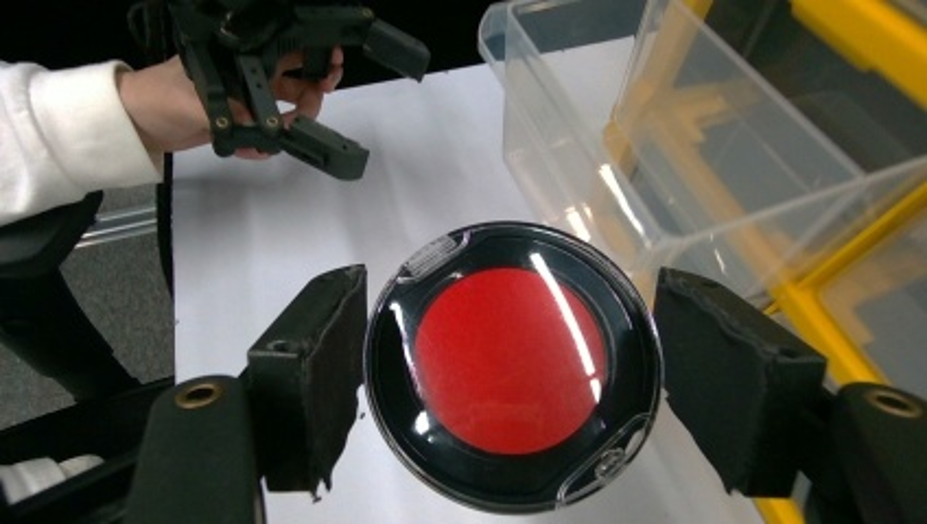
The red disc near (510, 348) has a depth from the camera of 8.3 cm.
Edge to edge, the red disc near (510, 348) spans 3.2 cm.
